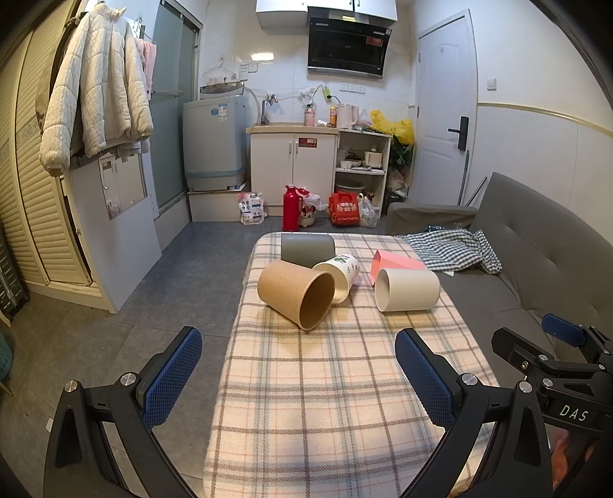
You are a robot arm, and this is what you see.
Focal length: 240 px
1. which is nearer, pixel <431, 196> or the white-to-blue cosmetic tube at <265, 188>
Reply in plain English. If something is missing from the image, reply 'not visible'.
not visible
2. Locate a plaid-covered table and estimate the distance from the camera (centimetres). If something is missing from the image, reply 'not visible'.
<326, 383>, 26.5cm
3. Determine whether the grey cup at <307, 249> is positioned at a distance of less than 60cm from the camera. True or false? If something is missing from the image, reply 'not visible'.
true
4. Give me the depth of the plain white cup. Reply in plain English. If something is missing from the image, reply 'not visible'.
33.8cm.
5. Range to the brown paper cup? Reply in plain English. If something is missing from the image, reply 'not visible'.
Roughly 30.3cm.
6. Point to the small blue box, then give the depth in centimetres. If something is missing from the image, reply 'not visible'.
not visible
